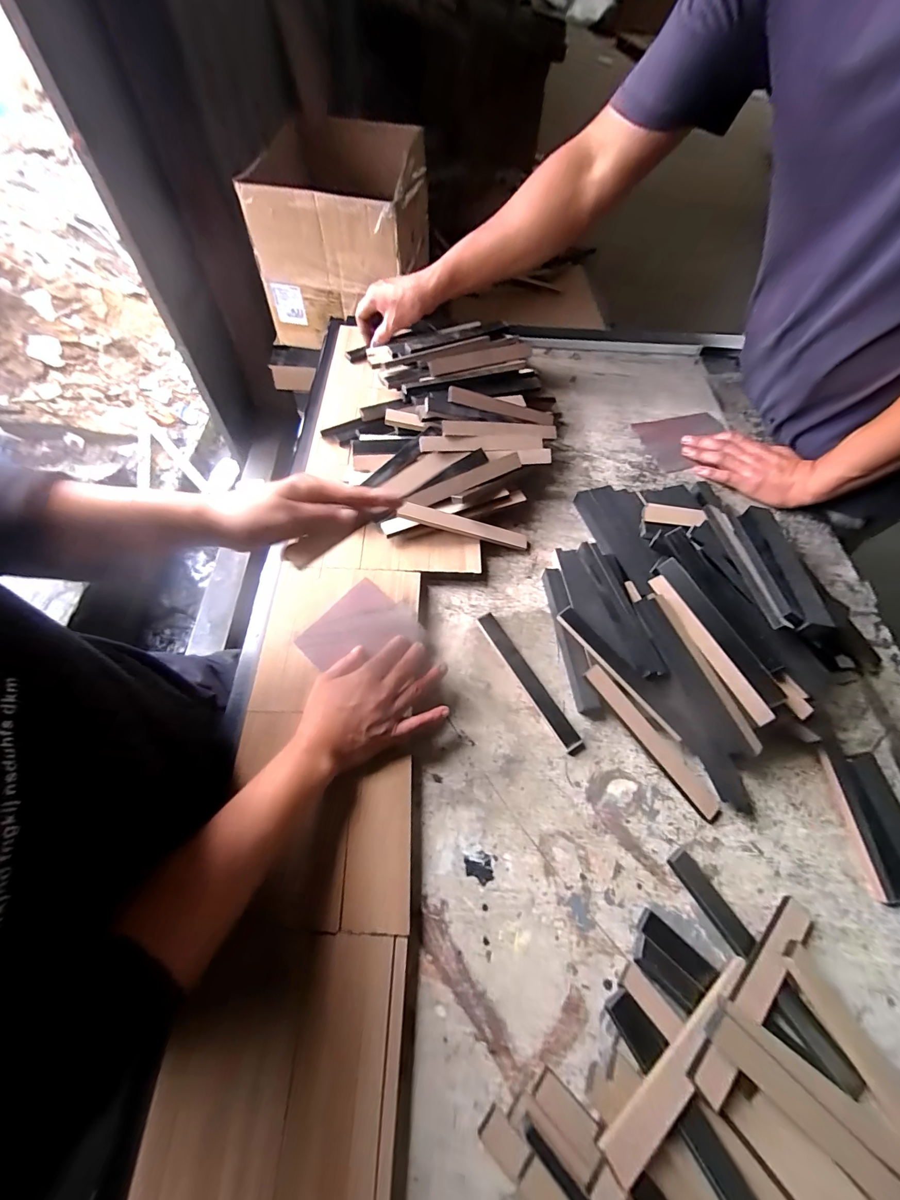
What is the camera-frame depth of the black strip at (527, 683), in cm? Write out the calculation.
Edge pixels: (484, 615), (579, 753)
Real size across the line of sight ~ 18.8 cm
Size in the image = sqrt((579 - 484)**2 + (753 - 615)**2) = 168 px
Focal length ~ 410 px
Depth = focal length * real size / size in the image = 410 * 18.8 / 168 = 45.9 cm
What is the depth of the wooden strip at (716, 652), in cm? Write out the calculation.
Edge pixels: (658, 575), (775, 718)
Real size across the line of sight ~ 19.2 cm
Size in the image = sqrt((775 - 658)**2 + (718 - 575)**2) = 185 px
Depth = focal length * real size / size in the image = 410 * 19.2 / 185 = 42.6 cm
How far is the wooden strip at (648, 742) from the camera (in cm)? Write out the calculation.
Edge pixels: (592, 664), (719, 816)
Real size across the line of sight ~ 20.4 cm
Size in the image = sqrt((719 - 592)**2 + (816 - 664)**2) = 198 px
Depth = focal length * real size / size in the image = 410 * 20.4 / 198 = 42.2 cm
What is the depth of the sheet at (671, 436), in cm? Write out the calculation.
Edge pixels: (640, 442), (724, 429)
Real size across the line of sight ~ 13.7 cm
Size in the image = sqrt((724 - 640)**2 + (442 - 429)**2) = 85 px
Depth = focal length * real size / size in the image = 410 * 13.7 / 85 = 66.1 cm
